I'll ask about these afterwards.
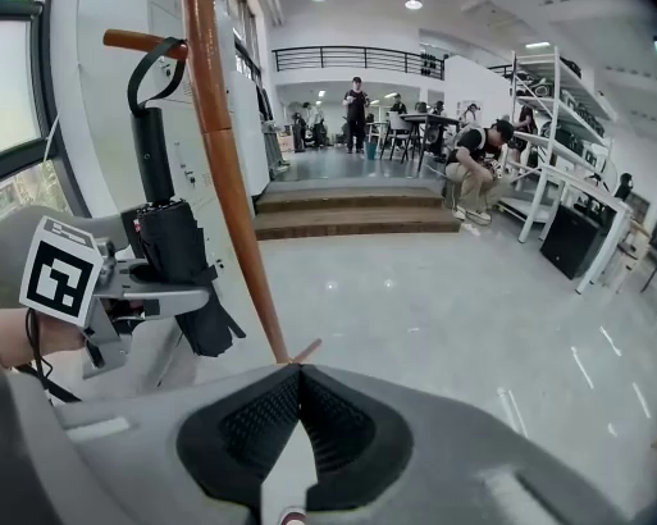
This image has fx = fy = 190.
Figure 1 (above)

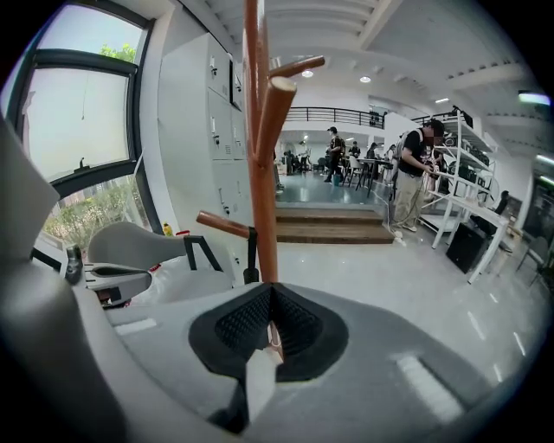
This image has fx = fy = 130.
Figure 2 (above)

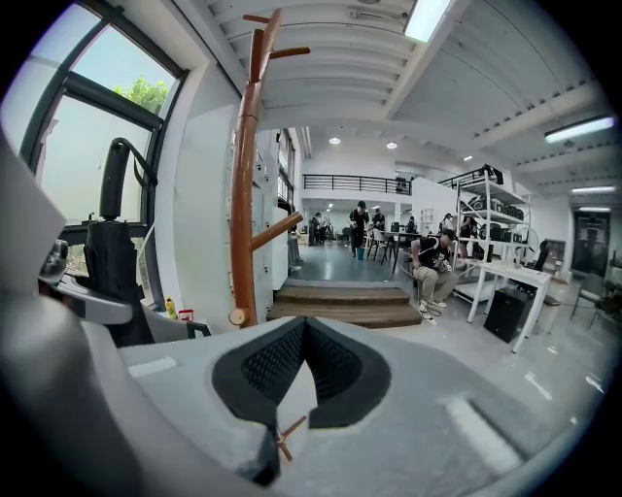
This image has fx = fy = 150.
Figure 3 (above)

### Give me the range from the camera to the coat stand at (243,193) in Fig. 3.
approx. 0.202 m

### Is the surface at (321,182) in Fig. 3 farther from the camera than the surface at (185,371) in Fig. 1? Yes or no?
yes

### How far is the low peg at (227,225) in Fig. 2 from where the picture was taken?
approx. 0.170 m

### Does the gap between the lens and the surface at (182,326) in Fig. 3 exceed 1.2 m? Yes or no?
no

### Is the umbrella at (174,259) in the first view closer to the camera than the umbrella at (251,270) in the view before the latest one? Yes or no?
yes

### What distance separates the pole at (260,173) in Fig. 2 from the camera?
approx. 0.150 m

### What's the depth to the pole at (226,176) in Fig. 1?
approx. 0.169 m

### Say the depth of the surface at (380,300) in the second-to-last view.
approx. 0.753 m

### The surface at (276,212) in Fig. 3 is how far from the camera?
approx. 1.668 m

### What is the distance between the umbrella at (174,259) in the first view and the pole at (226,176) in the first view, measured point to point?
approx. 0.107 m

